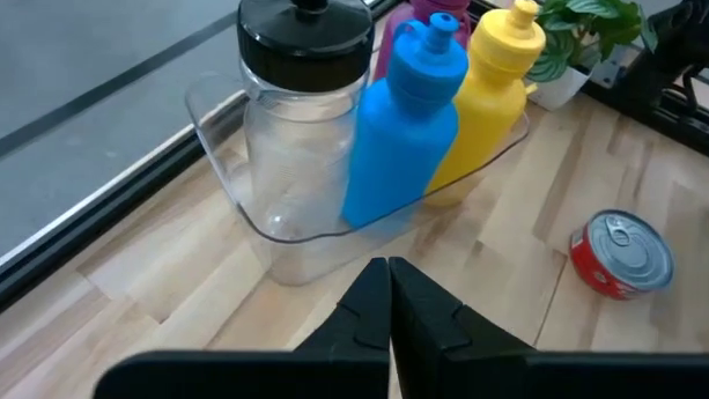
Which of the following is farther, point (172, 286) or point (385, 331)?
point (172, 286)

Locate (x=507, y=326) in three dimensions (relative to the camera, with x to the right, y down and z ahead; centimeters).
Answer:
(13.5, 11.2, 32.7)

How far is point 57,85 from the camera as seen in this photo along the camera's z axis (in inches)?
56.77

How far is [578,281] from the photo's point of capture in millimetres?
363

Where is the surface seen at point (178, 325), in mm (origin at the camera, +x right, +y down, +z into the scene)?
(-136, 98, 287)

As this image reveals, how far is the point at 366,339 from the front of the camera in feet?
0.199

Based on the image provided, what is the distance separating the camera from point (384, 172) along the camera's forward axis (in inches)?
10.78

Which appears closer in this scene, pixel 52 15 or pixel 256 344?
pixel 256 344

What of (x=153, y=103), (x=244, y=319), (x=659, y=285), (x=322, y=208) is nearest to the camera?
(x=322, y=208)

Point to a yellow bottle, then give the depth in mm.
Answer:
[490, 98], 274 mm

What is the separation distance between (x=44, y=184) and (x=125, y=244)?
48.30 inches

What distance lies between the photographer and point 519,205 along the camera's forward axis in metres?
0.405

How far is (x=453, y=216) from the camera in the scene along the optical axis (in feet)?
1.259

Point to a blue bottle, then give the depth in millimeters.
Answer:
(404, 134), 247 millimeters

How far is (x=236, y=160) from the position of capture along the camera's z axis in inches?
14.91

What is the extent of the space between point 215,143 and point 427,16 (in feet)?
0.762

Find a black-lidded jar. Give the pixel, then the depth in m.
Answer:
(300, 134), 0.202 m

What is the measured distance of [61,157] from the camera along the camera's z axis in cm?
128.0

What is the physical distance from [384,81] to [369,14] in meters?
0.079

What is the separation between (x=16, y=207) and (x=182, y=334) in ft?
4.199
